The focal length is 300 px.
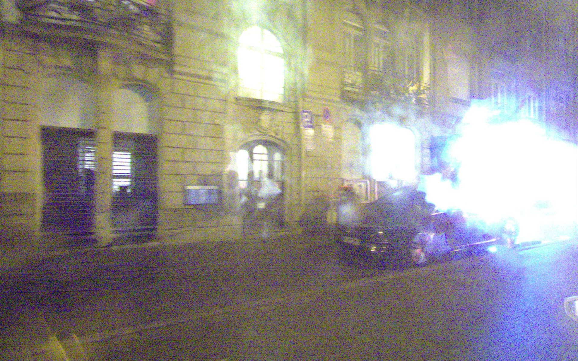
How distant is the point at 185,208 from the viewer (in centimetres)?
714

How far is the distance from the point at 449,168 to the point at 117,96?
1266cm

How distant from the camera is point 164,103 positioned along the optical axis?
6973mm

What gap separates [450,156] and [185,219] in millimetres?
10973

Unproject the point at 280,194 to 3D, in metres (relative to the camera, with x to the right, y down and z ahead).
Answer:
(-0.32, 0.34, 9.00)

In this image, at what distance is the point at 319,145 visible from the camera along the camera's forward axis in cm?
722

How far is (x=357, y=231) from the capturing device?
18.7 ft

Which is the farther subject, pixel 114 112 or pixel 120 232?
pixel 120 232

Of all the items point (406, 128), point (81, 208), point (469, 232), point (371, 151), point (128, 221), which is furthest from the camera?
point (406, 128)

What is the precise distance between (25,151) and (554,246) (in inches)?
464

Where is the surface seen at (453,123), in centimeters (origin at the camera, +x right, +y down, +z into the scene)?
(701, -246, 1284)

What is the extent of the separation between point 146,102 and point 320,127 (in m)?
4.16

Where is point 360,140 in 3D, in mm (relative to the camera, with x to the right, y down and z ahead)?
(2453, -1449, 10457)

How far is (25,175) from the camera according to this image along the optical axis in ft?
18.8

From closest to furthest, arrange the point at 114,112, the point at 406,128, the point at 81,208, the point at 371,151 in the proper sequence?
1. the point at 114,112
2. the point at 81,208
3. the point at 371,151
4. the point at 406,128

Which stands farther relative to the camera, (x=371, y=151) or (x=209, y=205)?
(x=371, y=151)

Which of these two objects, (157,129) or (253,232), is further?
(253,232)

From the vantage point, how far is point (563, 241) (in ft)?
26.0

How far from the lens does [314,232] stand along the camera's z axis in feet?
28.8

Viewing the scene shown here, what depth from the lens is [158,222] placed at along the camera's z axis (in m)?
6.91

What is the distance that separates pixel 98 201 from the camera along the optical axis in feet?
20.8

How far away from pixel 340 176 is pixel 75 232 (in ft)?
24.1

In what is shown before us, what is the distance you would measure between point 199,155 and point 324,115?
3.22 meters
